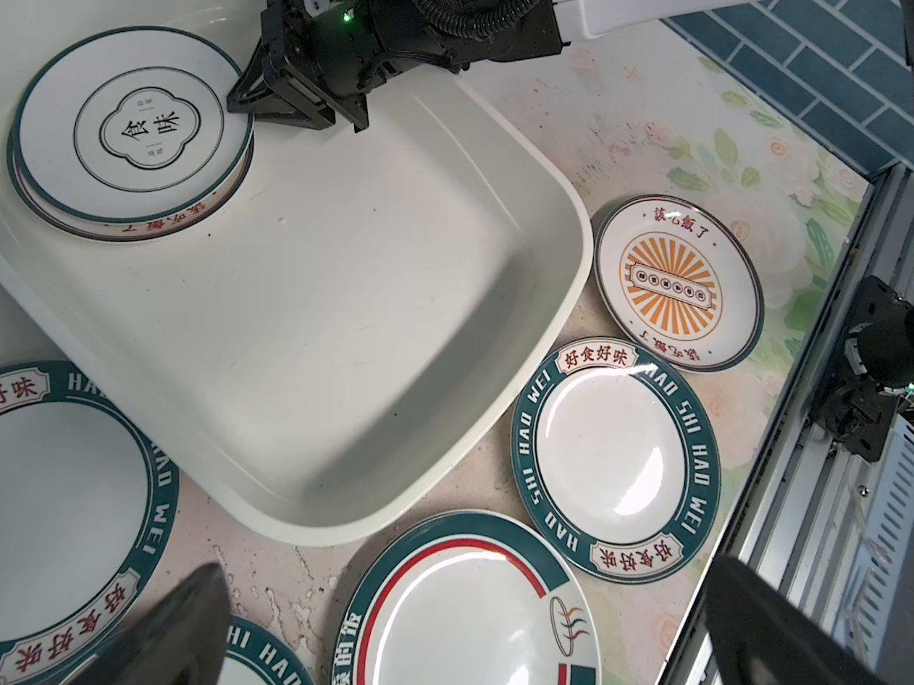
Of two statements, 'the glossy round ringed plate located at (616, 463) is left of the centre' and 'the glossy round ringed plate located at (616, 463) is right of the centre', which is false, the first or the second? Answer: the first
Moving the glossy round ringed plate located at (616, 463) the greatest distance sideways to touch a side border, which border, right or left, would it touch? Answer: left
